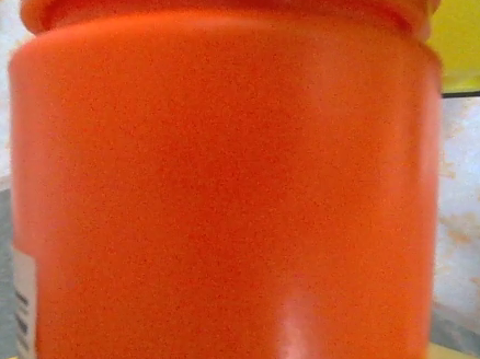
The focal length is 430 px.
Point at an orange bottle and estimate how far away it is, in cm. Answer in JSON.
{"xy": [225, 107], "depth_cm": 4.4}
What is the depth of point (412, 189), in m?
0.051
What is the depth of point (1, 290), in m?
0.404
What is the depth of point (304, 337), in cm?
4.7
